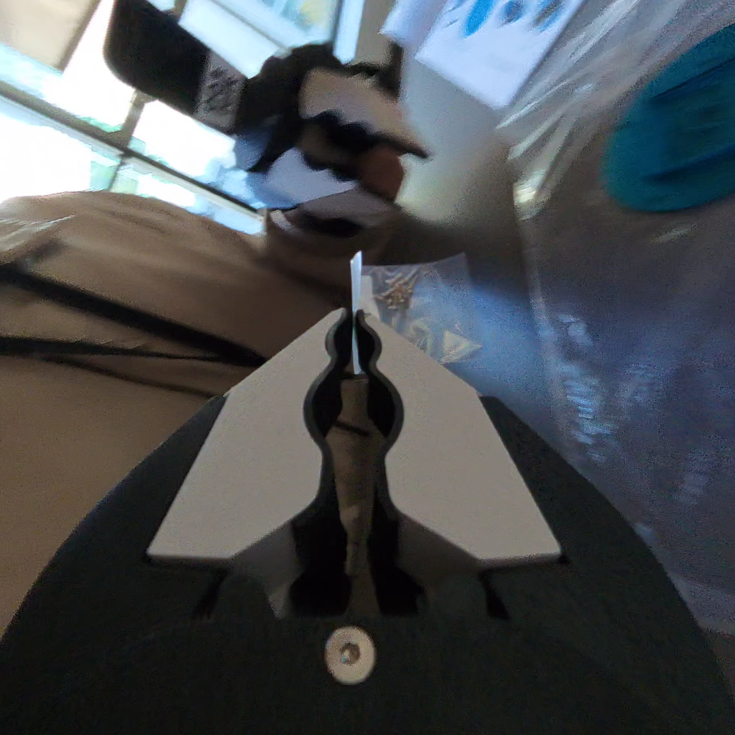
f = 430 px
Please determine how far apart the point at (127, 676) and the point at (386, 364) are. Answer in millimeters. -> Approximately 76 mm
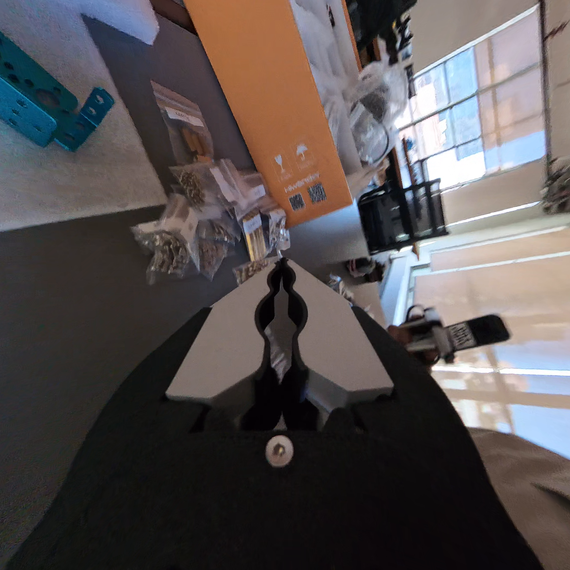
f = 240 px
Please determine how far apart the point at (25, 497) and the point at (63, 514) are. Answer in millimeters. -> Approximately 91 mm
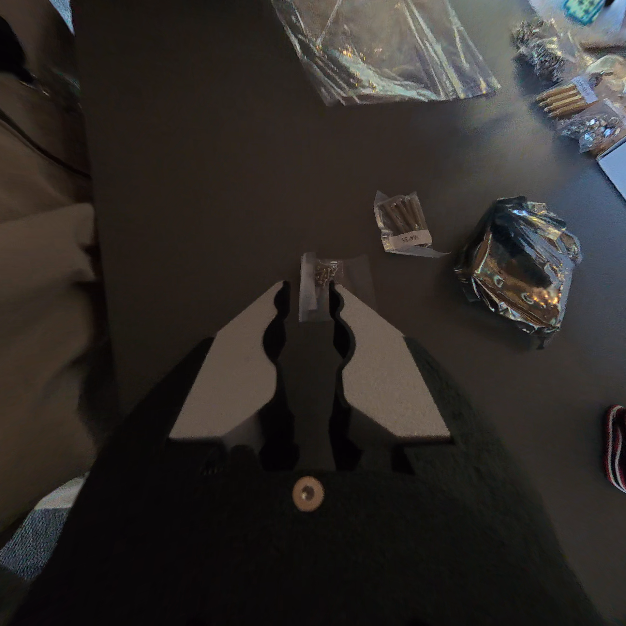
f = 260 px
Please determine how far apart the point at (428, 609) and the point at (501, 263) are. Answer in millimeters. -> Approximately 175 mm
